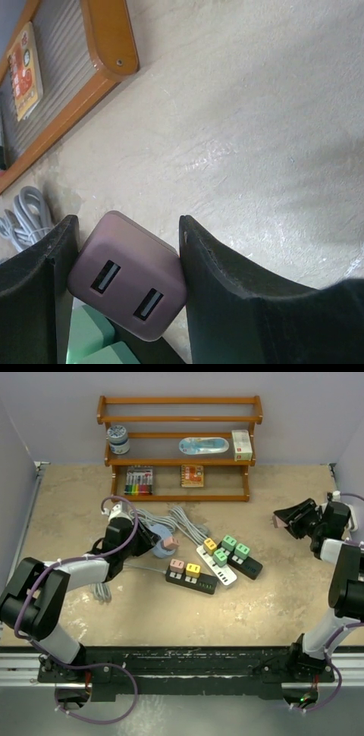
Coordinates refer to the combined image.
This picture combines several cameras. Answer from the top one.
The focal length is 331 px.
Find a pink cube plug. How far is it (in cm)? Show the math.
Location: (128, 284)
Edges: (84, 245), (180, 310)
Apparent size = √((180 - 84)² + (310 - 245)²) = 116 px
Actual size ≈ 4.1 cm
Depth = focal length × actual size / apparent size = 331 × 4.1 / 116 = 11.7 cm
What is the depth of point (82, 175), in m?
0.37
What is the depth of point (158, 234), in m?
0.27
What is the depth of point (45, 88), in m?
0.40
